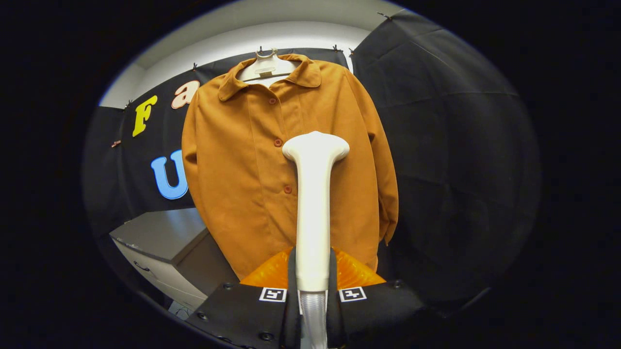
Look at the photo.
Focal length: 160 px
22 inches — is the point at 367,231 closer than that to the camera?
Yes.
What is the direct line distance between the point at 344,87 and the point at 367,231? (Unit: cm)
37.8 centimetres.
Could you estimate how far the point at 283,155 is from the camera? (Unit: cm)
29.0 centimetres.
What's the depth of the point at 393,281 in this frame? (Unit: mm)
64 millimetres.
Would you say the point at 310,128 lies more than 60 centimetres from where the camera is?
No.
